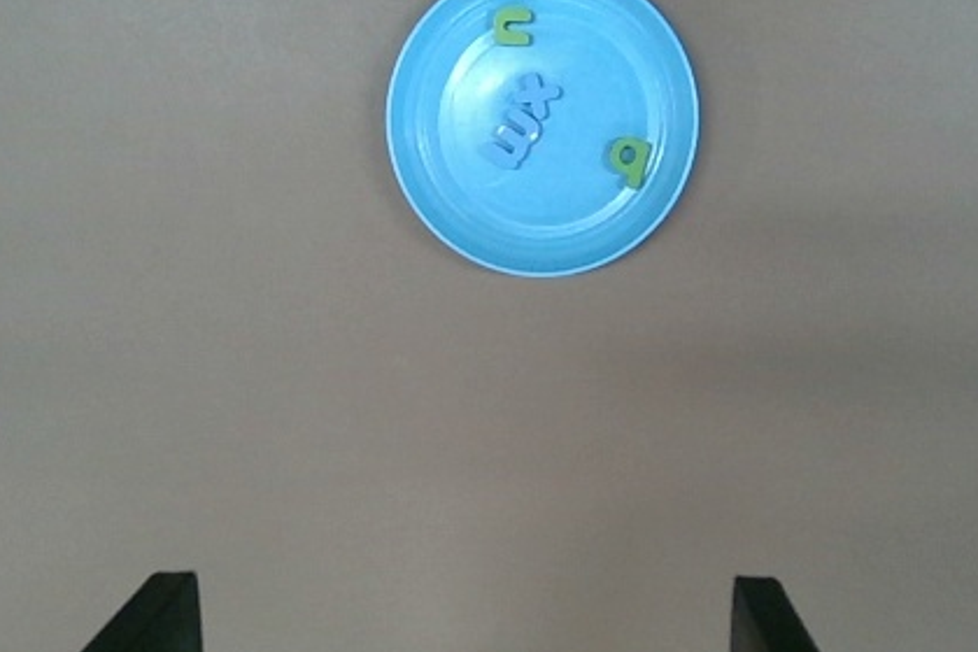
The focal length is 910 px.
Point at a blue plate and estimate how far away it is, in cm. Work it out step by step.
Location: (543, 115)
Opposite edges: (387, 118), (697, 118)
Apparent size = 697 − 387 = 310 px
Real size ≈ 19.8 cm
Distance from the camera = focal length × real size ÷ apparent size = 910 × 19.8 ÷ 310 = 58.1 cm
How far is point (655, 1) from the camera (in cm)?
58.3
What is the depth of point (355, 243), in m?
0.620
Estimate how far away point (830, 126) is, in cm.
59.4
